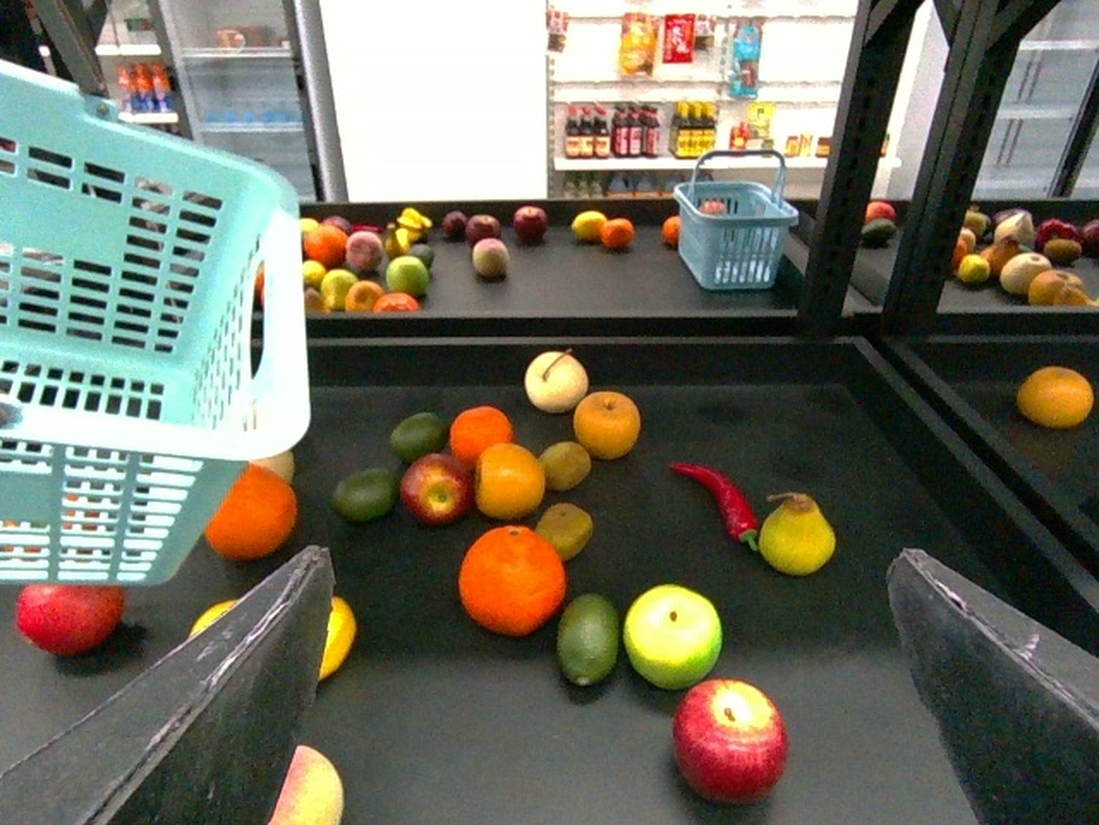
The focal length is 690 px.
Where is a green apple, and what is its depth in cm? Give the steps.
Pixel: (673, 633)
Opposite edges: (673, 585), (673, 690)
Size in the image = 690 - 585 = 105 px
Real size ≈ 8.6 cm
Distance = focal length × real size / size in the image = 690 × 8.6 / 105 = 56.5 cm
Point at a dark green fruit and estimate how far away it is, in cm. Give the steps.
Pixel: (589, 636)
Opposite edges: (588, 593), (588, 686)
Size in the image = 686 - 593 = 93 px
Real size ≈ 7.9 cm
Distance = focal length × real size / size in the image = 690 × 7.9 / 93 = 58.6 cm
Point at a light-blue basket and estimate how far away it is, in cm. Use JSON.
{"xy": [138, 344], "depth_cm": 57.2}
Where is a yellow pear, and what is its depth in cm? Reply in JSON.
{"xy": [797, 535], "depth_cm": 67.8}
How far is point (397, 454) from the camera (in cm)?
86.1
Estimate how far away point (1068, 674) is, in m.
0.072
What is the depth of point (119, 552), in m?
0.425
